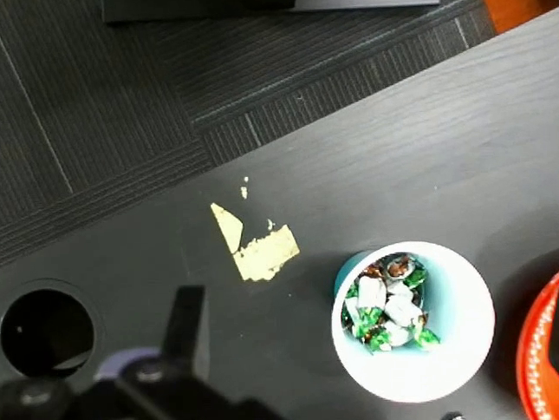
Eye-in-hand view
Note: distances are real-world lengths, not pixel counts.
The distance separating pixel (18, 0) and pixel (14, 36) is roughly 65 millimeters.
From pixel (288, 416) to pixel (365, 198) it is 184 millimeters.
The distance from the camera to pixel (14, 36) is 1158 millimeters.
Of the two, pixel (288, 416) and pixel (18, 0), the one nearest the camera is pixel (288, 416).
Pixel (99, 375) is at a depth of 490 millimeters.
